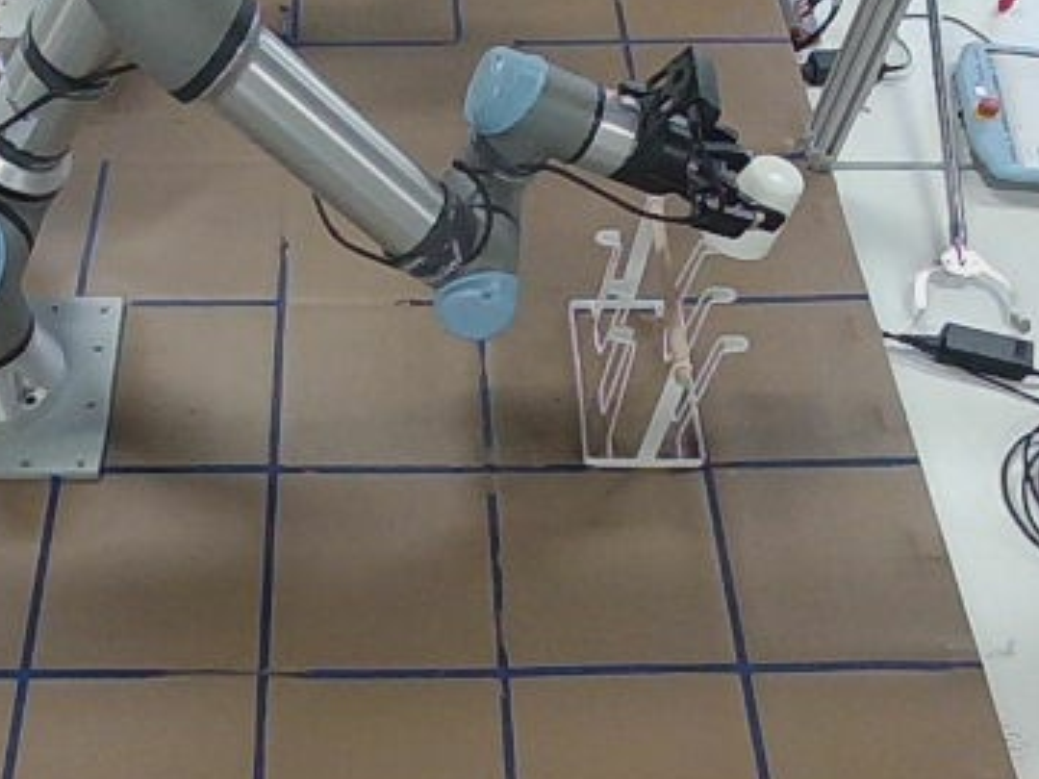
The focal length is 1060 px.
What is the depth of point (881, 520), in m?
1.140
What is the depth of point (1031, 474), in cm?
124.6
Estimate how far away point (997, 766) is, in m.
1.009
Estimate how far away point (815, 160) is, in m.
1.392
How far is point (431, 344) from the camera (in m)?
1.265
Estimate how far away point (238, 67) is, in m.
0.800
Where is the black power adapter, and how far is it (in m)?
(982, 347), 1.329 m
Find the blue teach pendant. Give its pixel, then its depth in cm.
(1023, 116), 151.7 cm
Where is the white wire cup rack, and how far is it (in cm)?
(639, 408), 120.7 cm
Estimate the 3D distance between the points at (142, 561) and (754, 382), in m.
0.720
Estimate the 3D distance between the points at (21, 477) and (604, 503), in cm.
64.1
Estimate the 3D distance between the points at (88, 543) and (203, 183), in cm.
54.3
